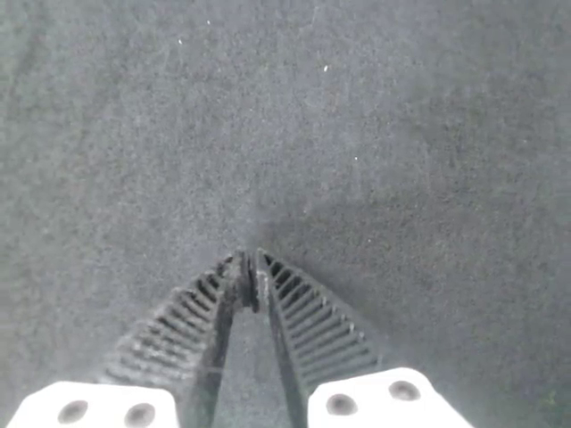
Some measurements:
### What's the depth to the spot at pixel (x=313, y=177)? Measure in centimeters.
Somewhere near 13.5 centimeters.

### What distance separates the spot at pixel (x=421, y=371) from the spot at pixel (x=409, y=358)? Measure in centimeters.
Roughly 0.6 centimeters.

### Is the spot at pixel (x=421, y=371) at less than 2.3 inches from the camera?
no

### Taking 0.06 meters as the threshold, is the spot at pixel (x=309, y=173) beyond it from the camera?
yes

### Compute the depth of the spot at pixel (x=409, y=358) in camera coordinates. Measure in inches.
5.4 inches.

